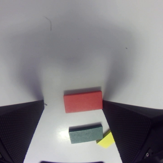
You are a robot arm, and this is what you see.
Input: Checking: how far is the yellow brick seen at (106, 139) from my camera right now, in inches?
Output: Its depth is about 4.4 inches.
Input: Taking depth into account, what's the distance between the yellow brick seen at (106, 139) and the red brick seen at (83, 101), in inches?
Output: approx 2.6 inches
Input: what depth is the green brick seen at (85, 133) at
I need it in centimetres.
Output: Maybe 11.0 centimetres.
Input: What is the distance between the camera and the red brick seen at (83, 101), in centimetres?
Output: It's 10.5 centimetres away.
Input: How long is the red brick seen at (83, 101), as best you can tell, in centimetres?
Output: It's about 4.0 centimetres long.
